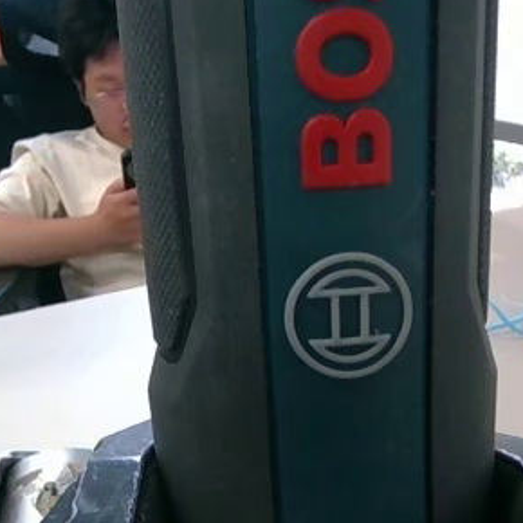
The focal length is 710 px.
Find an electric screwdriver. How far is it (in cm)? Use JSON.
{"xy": [309, 69], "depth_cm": 5.9}
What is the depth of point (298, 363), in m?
0.065
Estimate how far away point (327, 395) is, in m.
0.066
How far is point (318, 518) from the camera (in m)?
0.069
